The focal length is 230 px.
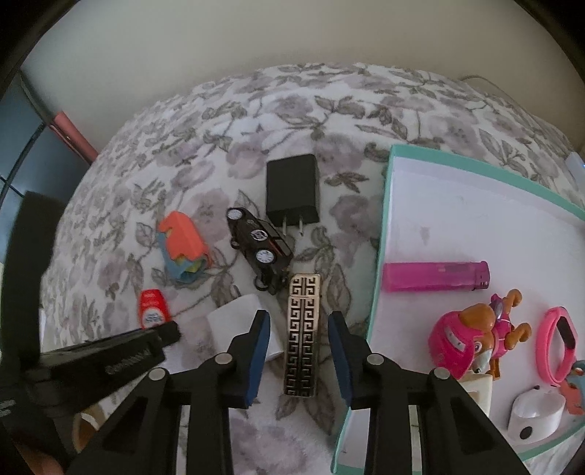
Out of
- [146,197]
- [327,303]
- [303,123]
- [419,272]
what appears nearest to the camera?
[419,272]

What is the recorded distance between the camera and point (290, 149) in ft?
0.707

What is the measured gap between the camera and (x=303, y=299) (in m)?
0.142

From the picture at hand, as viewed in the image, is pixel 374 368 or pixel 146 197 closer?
pixel 374 368

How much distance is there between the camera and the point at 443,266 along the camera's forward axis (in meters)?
0.128

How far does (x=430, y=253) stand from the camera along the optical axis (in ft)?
0.468

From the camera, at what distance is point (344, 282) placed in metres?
0.154

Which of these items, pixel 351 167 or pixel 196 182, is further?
pixel 196 182

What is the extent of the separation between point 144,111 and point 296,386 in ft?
2.767

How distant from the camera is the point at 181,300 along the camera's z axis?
18.0 cm

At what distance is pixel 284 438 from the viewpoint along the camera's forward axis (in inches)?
4.70

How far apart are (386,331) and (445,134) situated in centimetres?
22.0

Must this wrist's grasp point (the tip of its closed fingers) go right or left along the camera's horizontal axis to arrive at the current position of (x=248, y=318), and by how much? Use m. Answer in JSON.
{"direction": "left", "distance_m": 0.031}

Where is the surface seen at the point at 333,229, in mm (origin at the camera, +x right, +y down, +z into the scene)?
(29, -22, 172)

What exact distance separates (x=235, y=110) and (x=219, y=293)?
0.281 metres

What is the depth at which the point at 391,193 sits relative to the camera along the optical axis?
6.56 inches

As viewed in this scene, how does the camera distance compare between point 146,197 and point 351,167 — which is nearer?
point 351,167

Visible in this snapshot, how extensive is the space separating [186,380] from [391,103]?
12.79 inches

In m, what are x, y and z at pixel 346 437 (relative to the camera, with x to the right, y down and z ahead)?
(0.032, 0.118, 0.110)

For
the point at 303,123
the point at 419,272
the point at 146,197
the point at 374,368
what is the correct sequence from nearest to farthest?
the point at 374,368
the point at 419,272
the point at 303,123
the point at 146,197

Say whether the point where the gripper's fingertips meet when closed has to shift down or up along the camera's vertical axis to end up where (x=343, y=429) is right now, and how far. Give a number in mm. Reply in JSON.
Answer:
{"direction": "down", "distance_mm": 55}

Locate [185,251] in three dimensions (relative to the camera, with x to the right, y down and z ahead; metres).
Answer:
(-0.093, -0.005, 0.173)

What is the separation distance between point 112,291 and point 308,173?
264mm

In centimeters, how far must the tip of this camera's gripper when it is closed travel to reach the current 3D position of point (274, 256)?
4.2

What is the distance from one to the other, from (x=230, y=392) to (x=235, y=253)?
0.440 ft

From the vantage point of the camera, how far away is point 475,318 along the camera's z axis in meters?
0.084

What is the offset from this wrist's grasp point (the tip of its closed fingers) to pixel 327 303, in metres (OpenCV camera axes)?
(0.020, -0.005, 0.023)
